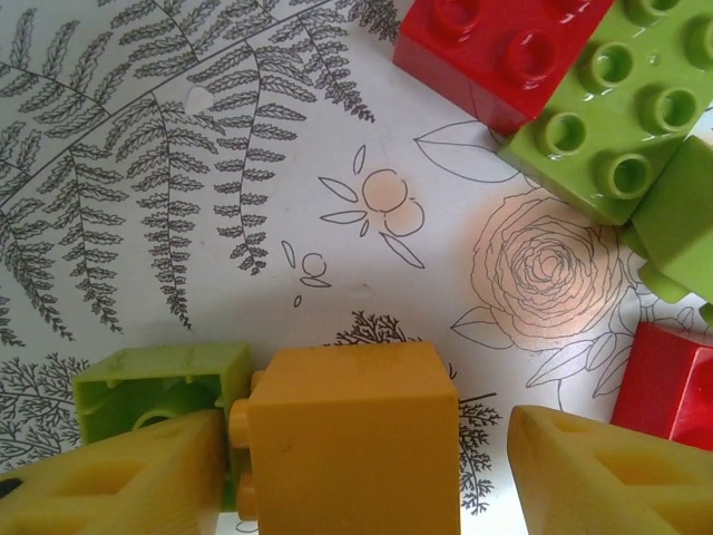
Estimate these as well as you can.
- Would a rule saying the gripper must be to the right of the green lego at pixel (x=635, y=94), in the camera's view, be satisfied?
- No
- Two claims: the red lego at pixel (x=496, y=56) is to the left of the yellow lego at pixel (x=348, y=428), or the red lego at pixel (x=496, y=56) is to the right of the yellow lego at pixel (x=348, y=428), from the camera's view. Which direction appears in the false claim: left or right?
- Left
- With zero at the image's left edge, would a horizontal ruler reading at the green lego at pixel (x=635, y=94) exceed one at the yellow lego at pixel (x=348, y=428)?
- Yes
